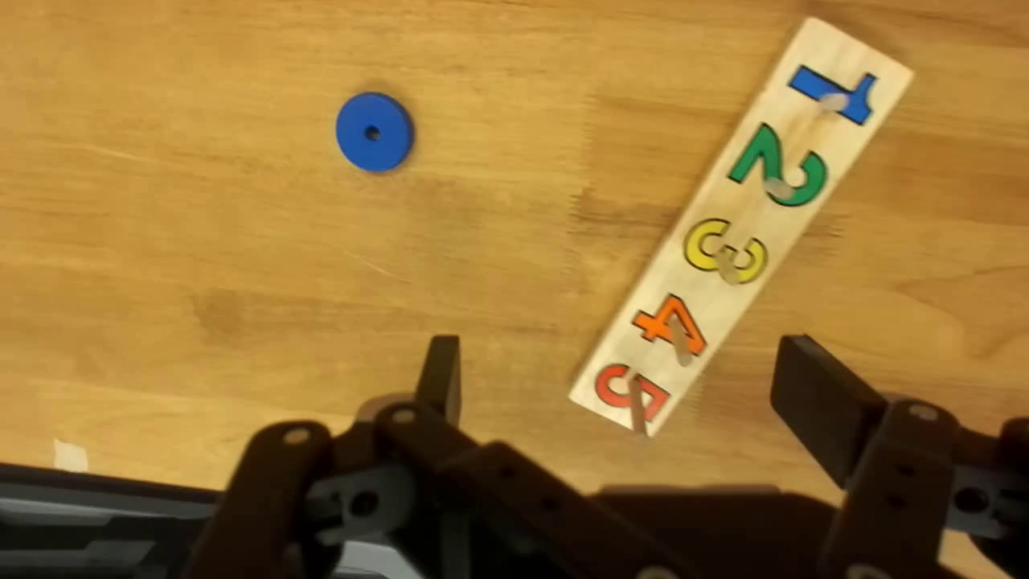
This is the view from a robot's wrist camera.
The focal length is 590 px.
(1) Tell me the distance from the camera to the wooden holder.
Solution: 12.0 inches
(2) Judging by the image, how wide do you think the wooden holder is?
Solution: 2.2 inches
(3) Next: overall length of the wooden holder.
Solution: 8.7 inches
